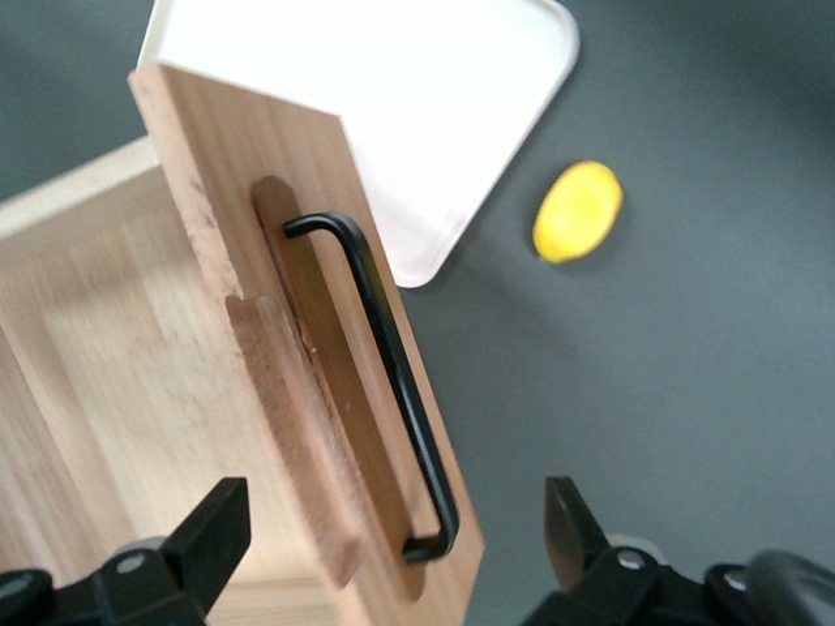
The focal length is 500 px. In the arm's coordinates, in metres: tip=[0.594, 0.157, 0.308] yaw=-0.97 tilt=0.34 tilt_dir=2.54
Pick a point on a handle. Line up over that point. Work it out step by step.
Handle: pixel (402, 378)
Spot straight below the gripper: (528, 285)
Offset right in the picture ~ -0.016 m
Offset up in the picture ~ 0.014 m (as if seen from straight overhead; perspective puts the point's pixel below the landing spot)
Picture right, in the arm's axes = (cos(yaw), sin(yaw)) = (cos(-0.97), sin(-0.97)) = (0.565, -0.825)
Picture up, in the arm's axes = (-sin(yaw), cos(yaw)) = (0.825, 0.565)
Move = offset right * picture right + offset up * picture up = -0.016 * (0.565, -0.825) + 0.014 * (0.825, 0.565) = (0.003, 0.021) m
New position = tip + move = (0.594, 0.157) + (0.003, 0.021) = (0.597, 0.178) m
Distance to move = sqrt(0.003**2 + 0.021**2) = 0.021 m
Lined up to begin with (within 0.02 m)? 0.021 >= 0.02, so no
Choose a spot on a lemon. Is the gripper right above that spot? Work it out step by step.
Lemon: pixel (577, 210)
Spot straight below the gripper: (528, 285)
Offset right in the picture ~ 0.041 m
Offset up in the picture ~ 0.069 m
Picture right, in the arm's axes = (cos(yaw), sin(yaw)) = (cos(-0.97), sin(-0.97)) = (0.565, -0.825)
Picture up, in the arm's axes = (-sin(yaw), cos(yaw)) = (0.825, 0.565)
Move = offset right * picture right + offset up * picture up = 0.041 * (0.565, -0.825) + 0.069 * (0.825, 0.565) = (0.080, 0.005) m
New position = tip + move = (0.594, 0.157) + (0.080, 0.005) = (0.674, 0.162) m
Distance to move = sqrt(0.080**2 + 0.005**2) = 0.080 m
Lined up (within 0.02 m)? 0.080 >= 0.02, so no
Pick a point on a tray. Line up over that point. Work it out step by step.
Tray: pixel (392, 91)
Spot straight below the gripper: (528, 285)
Offset right in the picture ~ -0.124 m
Offset up in the picture ~ 0.171 m
Picture right, in the arm's axes = (cos(yaw), sin(yaw)) = (cos(-0.97), sin(-0.97)) = (0.565, -0.825)
Picture up, in the arm's axes = (-sin(yaw), cos(yaw)) = (0.825, 0.565)
Move = offset right * picture right + offset up * picture up = -0.124 * (0.565, -0.825) + 0.171 * (0.825, 0.565) = (0.071, 0.199) m
New position = tip + move = (0.594, 0.157) + (0.071, 0.199) = (0.665, 0.356) m
Distance to move = sqrt(0.071**2 + 0.199**2) = 0.211 m
Lined up to begin with (within 0.02 m)? 0.211 >= 0.02, so no
